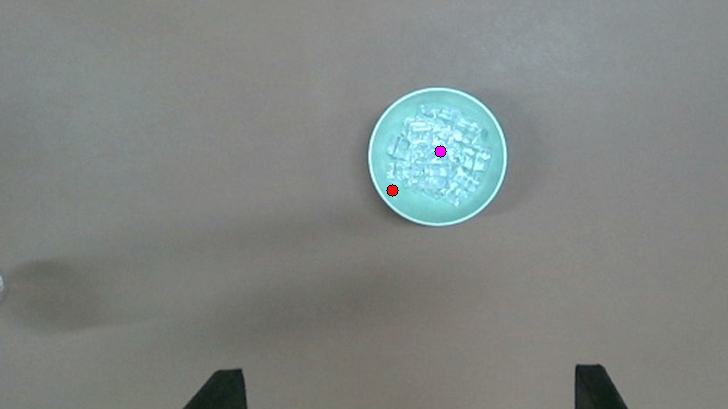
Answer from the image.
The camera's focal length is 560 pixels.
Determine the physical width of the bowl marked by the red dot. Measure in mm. 138 mm
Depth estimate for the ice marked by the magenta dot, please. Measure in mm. 573 mm
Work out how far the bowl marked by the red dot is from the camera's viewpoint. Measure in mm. 567 mm
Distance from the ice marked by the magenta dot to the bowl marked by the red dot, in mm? 64 mm
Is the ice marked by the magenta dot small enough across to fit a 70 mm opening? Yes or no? no
